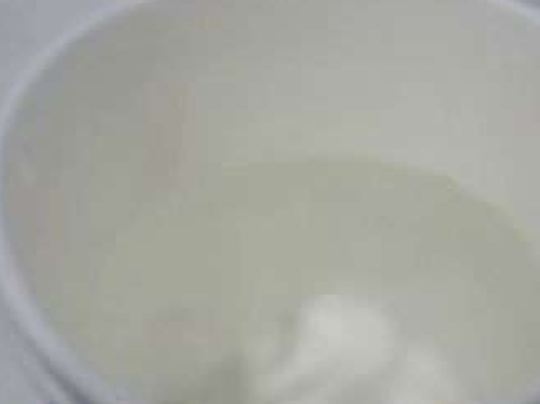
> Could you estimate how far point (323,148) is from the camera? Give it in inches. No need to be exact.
5 in
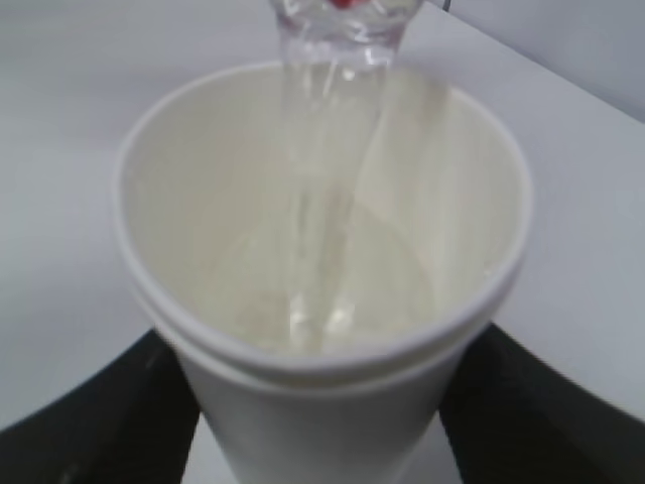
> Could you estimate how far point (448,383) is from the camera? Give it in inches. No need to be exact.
4 in
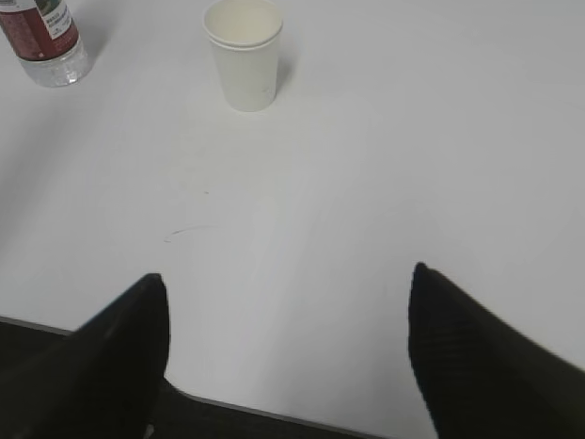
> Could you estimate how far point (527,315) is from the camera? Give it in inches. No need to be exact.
14 in
